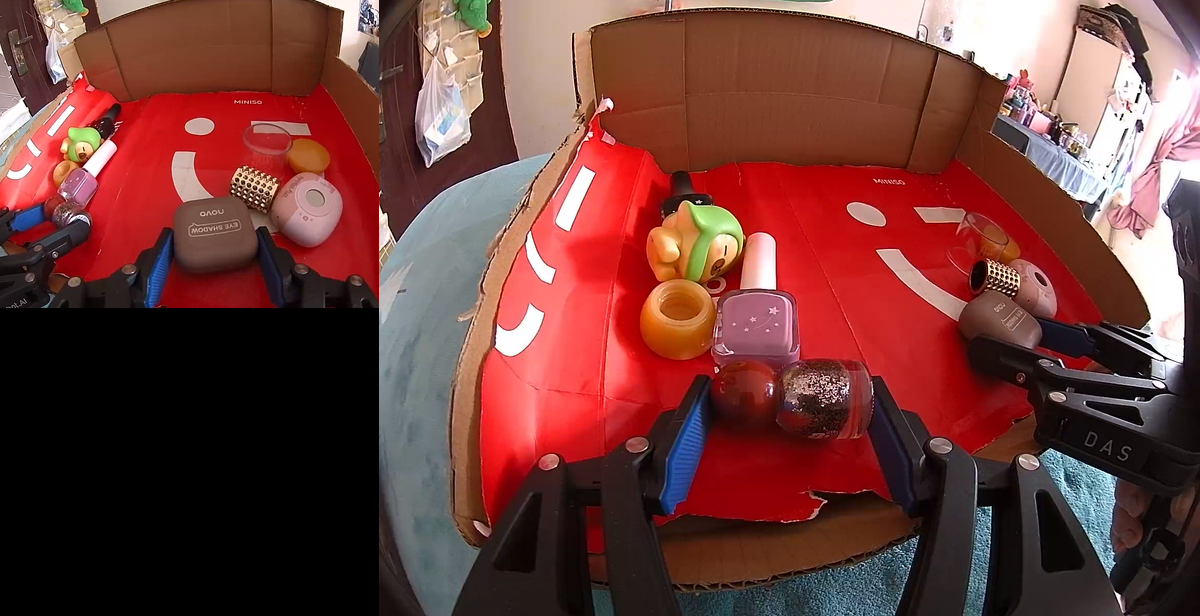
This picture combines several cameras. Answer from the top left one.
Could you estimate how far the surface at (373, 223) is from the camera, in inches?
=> about 3.2 inches
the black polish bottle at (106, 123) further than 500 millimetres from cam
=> no
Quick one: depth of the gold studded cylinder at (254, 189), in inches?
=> about 4.7 inches
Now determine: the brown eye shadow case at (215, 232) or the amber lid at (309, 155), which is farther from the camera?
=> the amber lid
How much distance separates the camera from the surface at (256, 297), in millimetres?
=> about 85 millimetres
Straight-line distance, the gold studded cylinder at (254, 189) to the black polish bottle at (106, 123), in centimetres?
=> about 19.3 centimetres
